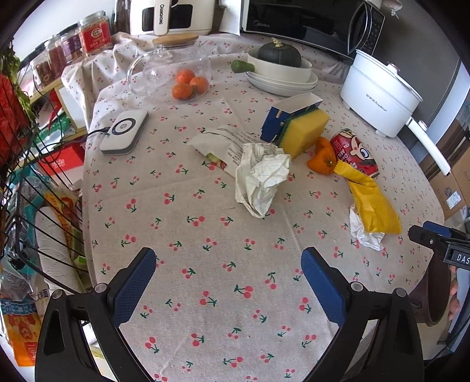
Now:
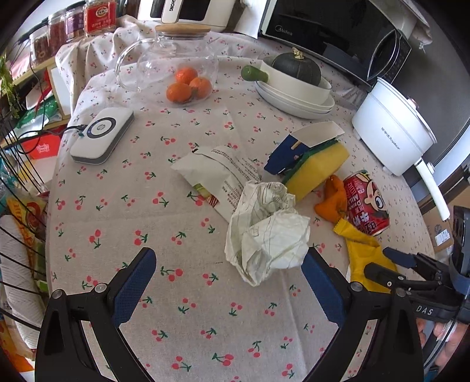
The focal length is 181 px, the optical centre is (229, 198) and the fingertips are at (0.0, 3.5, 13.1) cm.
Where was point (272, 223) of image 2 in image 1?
[263, 162]
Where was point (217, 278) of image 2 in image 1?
[232, 219]
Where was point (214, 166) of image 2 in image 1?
[219, 139]
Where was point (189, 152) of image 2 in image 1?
[199, 133]
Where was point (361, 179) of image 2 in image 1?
[345, 136]
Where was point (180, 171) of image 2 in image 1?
[194, 145]
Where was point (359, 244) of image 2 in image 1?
[358, 185]
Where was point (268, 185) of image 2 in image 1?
[261, 144]
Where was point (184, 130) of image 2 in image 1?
[192, 119]
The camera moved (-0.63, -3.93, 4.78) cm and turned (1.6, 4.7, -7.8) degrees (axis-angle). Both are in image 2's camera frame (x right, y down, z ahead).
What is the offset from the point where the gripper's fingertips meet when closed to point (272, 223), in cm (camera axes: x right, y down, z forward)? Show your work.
In image 1: (263, 162)
Lens distortion: small
Corrected for the turn = (263, 162) rotated by (-1.6, -4.7, 7.8) degrees = (252, 171)
Disparity in y = 171 - 223 = -52 px
Pixels from centre = 171 - 198 = -27 px
Depth = (focal length * move down - pixels from centre * move ahead) / disparity = (181 * (-3.93) - (-27) * 4.78) / (-52) = (-711.33 - (-129.06)) / (-52) = -582.27 / (-52) = 11.2 cm
Right of the camera = (x - centre x) * depth / focal length = (272 - 229) * 11.2 / 181 = 2.7 cm
Down from the camera = (y - centre y) * depth / focal length = (223 - 198) * 11.2 / 181 = 1.5 cm
Offset = (right, down, depth) - fingertips = (2.7, 1.5, 11.2) - (0.0, 3.5, 13.1) = (2.7, -2.0, -1.9) cm
Is that point where the fingertips would close? no
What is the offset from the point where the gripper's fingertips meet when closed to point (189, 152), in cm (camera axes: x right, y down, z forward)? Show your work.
In image 1: (199, 133)
Lens distortion: too large to triangulate
Estimated depth: about 20.1 cm
Right of the camera: about -4.6 cm
Down from the camera: about -5.3 cm
Offset = (right, down, depth) - fingertips = (-4.6, -5.3, 20.1) - (0.0, 3.5, 13.1) = (-4.6, -8.8, 7.0) cm
Is that point where the fingertips would close? no
